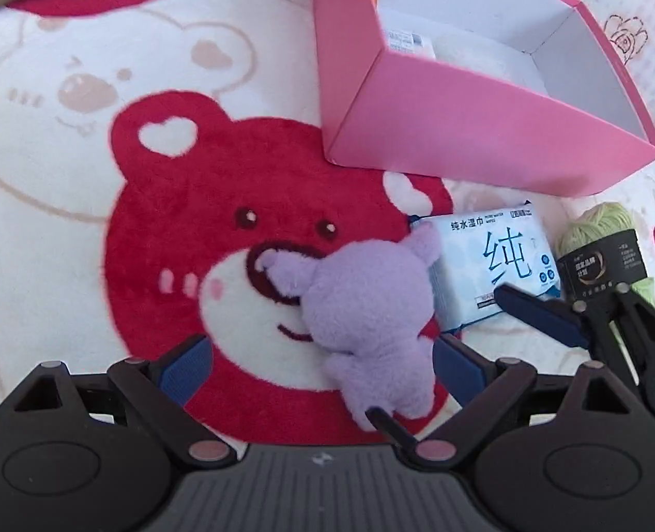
farther from viewpoint pixel (51, 119) vs pixel (610, 44) = pixel (610, 44)
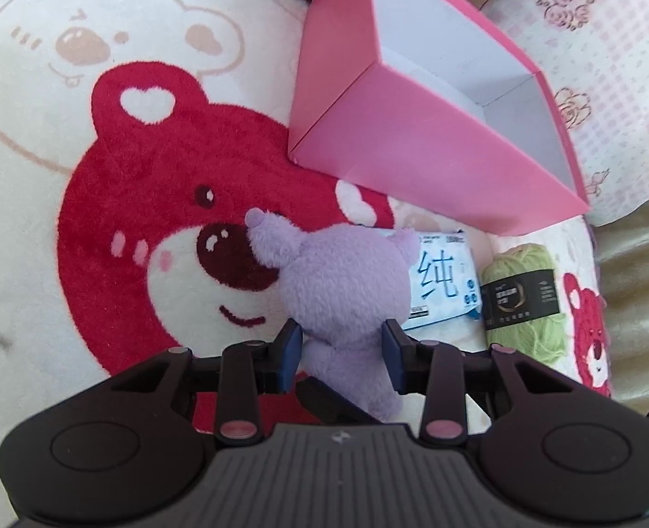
farther from viewpoint pixel (631, 188) vs pixel (326, 314) = pixel (631, 188)
